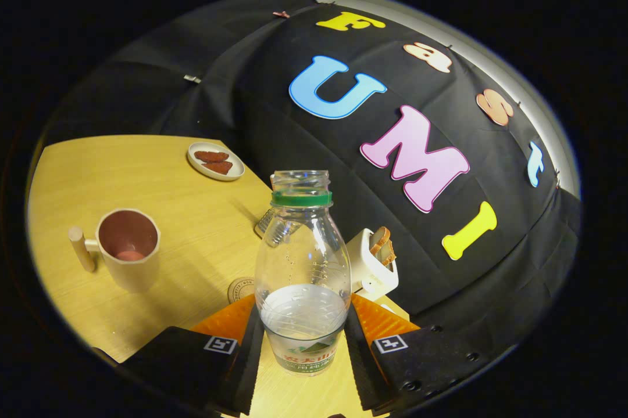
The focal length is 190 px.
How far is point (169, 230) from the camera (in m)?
0.304
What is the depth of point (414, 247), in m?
0.625
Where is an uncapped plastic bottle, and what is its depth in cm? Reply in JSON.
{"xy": [303, 273], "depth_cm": 9.0}
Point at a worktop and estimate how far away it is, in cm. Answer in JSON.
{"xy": [184, 231], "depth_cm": 32.9}
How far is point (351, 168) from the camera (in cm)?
60.6
